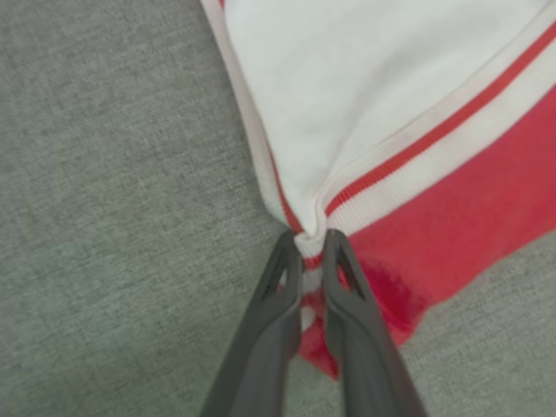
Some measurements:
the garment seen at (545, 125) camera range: 4 inches
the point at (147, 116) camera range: 4 inches
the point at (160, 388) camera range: 4 inches
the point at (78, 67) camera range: 4 inches
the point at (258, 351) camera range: 3 inches
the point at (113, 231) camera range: 4 inches
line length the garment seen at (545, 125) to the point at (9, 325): 6 inches
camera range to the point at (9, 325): 4 inches
